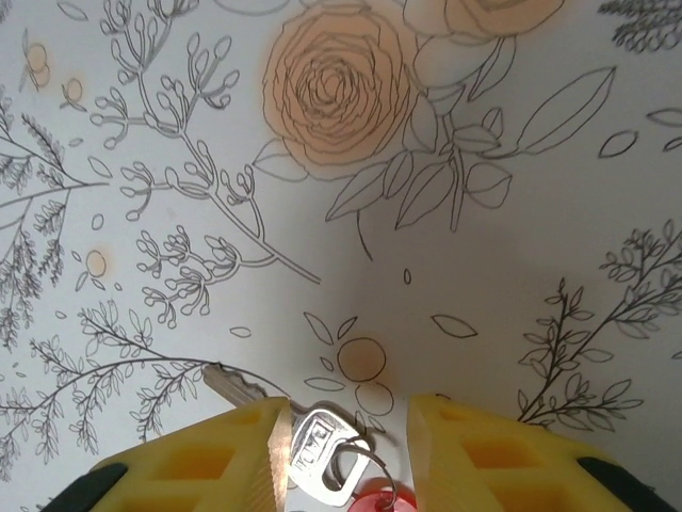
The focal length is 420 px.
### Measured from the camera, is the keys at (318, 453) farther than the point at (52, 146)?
no

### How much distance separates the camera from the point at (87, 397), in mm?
about 144mm

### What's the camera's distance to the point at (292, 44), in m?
about 0.10m

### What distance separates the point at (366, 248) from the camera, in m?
about 0.10m

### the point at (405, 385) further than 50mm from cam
yes

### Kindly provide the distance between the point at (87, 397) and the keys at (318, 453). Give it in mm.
about 90mm

